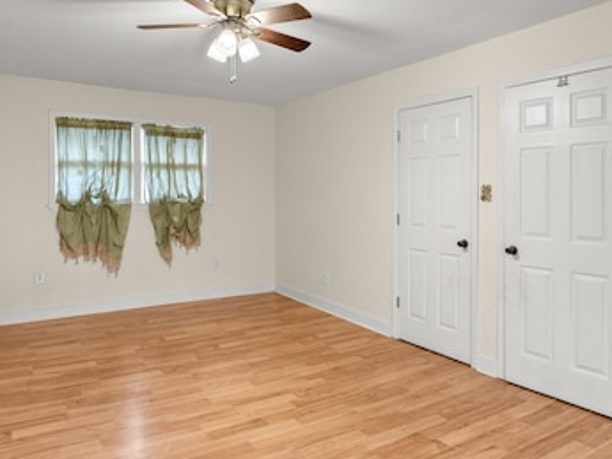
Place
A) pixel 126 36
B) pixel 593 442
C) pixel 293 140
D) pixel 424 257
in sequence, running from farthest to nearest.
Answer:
pixel 293 140 > pixel 424 257 > pixel 126 36 > pixel 593 442

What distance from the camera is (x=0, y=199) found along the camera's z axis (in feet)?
15.5

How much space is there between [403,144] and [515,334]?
185cm

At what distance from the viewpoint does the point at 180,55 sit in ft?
12.7

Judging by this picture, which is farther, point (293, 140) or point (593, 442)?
point (293, 140)

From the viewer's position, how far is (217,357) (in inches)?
159

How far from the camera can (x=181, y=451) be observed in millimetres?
2642

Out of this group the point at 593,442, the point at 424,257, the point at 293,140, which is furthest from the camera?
the point at 293,140

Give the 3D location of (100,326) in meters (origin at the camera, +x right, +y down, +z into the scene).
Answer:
(-2.05, 0.94, 4.82)

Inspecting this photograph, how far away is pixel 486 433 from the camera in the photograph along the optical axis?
288cm

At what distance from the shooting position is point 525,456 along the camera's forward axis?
2.64 metres

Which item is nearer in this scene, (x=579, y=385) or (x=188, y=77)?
(x=579, y=385)

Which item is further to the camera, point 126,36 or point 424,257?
point 424,257

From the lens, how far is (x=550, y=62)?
3115 millimetres

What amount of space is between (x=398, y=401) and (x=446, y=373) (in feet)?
2.26

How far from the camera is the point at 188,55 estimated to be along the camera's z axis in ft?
12.7

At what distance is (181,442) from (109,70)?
133 inches

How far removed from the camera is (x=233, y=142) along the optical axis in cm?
600

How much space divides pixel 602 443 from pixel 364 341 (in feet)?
6.75

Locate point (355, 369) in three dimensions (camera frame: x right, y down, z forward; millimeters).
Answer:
(384, 1058, 3816)

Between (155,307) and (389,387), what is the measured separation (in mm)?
3120

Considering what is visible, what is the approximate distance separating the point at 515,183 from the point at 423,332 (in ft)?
5.28

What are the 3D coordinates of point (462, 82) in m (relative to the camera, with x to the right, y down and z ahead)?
(1.28, -1.22, 3.72)
